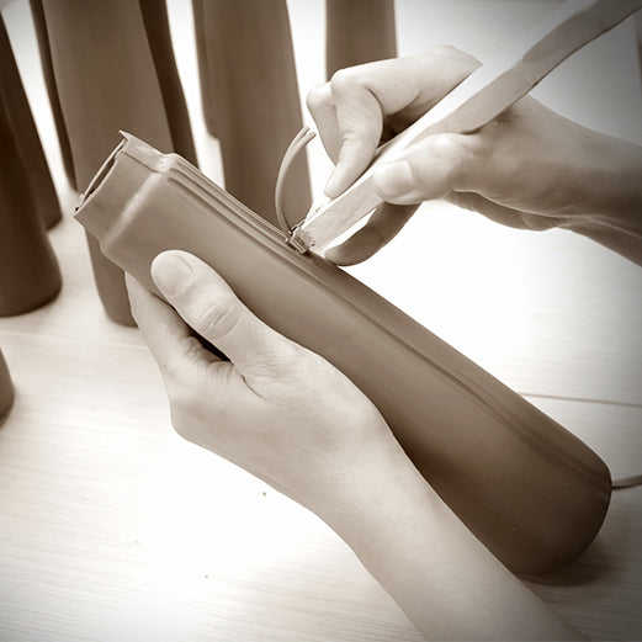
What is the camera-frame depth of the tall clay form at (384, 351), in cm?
40.4
